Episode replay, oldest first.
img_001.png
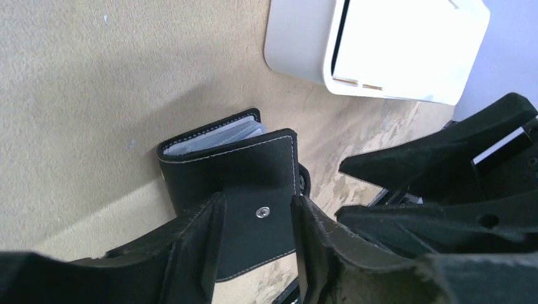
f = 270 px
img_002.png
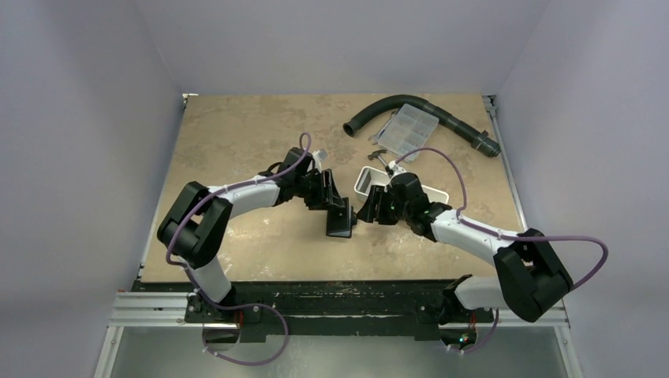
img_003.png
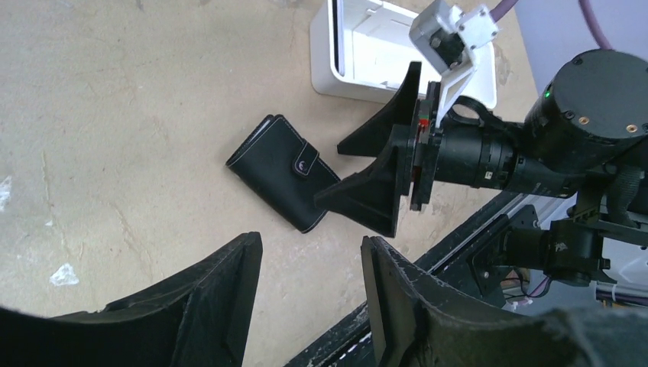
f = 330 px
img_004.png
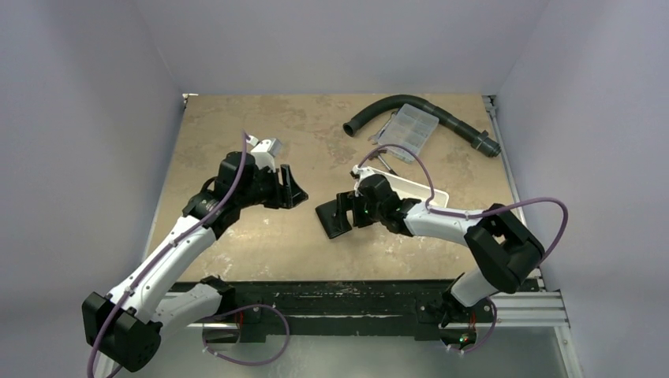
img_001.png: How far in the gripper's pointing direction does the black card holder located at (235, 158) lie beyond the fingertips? roughly 1.4 centimeters
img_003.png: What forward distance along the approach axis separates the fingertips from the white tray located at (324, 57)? roughly 23.8 centimeters
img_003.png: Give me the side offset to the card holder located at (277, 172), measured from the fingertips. left 4.1 centimeters
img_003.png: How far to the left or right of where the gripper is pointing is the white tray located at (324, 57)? right 0.3 centimeters
